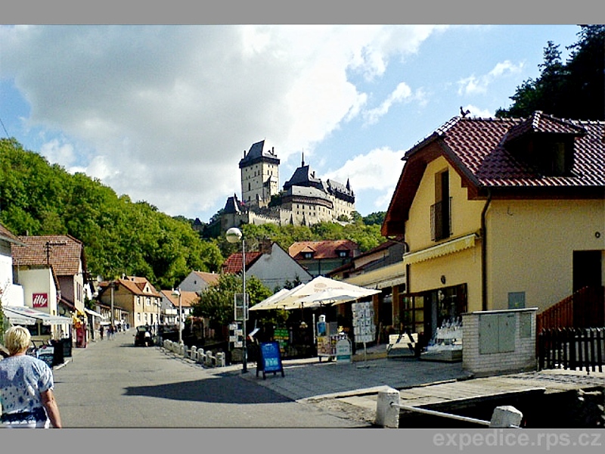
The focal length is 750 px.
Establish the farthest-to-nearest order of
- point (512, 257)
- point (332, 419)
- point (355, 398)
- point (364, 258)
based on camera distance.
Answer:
point (364, 258), point (512, 257), point (355, 398), point (332, 419)

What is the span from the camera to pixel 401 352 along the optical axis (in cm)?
2034

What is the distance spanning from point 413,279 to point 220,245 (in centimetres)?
4542

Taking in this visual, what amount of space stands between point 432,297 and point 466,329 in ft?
23.0

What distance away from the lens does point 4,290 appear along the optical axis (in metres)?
31.5

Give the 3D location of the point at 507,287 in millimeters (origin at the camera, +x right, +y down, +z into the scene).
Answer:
(4657, 1386, 17109)

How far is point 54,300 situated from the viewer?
47094mm

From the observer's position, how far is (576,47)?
33.4 metres

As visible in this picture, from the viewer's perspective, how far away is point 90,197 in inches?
1828

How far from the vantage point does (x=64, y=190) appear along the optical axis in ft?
159

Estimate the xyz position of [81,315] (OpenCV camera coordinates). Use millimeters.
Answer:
(-17927, 7201, 60906)

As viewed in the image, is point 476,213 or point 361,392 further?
point 476,213

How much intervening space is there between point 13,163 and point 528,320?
119 feet

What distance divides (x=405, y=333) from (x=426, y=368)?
5838 millimetres

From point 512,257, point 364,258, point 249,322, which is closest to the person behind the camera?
point 512,257

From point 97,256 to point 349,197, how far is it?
26.0 meters

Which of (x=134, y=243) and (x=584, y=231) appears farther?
(x=134, y=243)

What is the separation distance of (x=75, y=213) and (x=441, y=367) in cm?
4011

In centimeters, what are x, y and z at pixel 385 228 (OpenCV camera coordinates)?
(268, 4, 2433)

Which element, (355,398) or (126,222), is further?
(126,222)

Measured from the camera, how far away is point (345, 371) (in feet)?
60.0

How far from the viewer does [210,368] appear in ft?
80.3

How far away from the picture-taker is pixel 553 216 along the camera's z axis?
56.6ft
